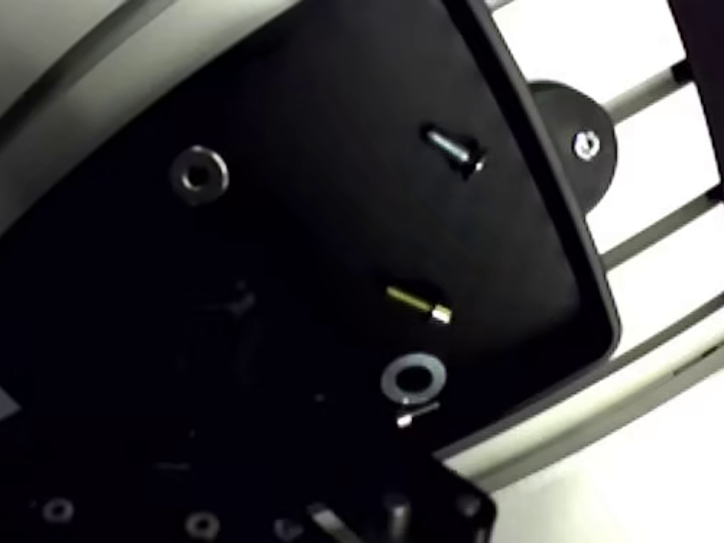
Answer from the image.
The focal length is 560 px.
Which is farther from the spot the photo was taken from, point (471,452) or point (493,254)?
I'd go with point (471,452).
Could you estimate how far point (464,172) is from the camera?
Roughly 15.4 centimetres from the viewpoint.
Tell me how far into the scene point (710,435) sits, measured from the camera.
22.3 centimetres, roughly.
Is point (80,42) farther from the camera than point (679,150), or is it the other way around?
The more distant is point (679,150).
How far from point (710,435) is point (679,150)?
Around 14.7 centimetres, point to point.
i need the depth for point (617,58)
Somewhere near 14.9 centimetres.
